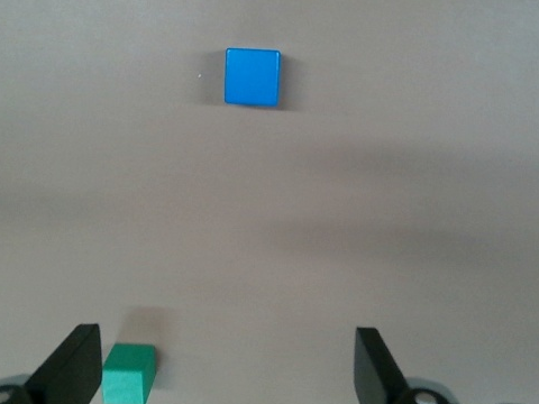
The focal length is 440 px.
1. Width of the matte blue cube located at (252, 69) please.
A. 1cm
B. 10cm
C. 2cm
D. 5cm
D
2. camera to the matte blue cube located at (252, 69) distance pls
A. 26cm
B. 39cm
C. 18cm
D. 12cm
B
